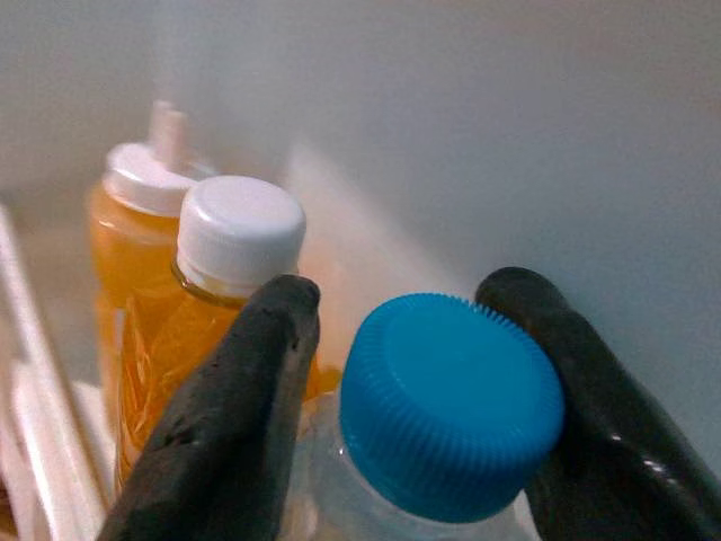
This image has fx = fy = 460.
Which is nearer in depth, pixel column 284, row 346 or pixel column 260, row 188?
Pixel column 284, row 346 is nearer the lens.
Looking at this photo, is pixel column 263, row 222 or the blue cap located at column 447, row 401 farther from where the picture was taken?
Looks like pixel column 263, row 222.
How far from the camera would you say pixel column 404, row 470 is in meters?
Its depth is about 0.061 meters.
How distant is the blue cap located at column 447, row 401 from pixel column 260, row 188 in meters?
Approximately 0.079 meters.
Distance of pixel column 359, row 487 from the lens in meters?
Roughly 0.073 meters.
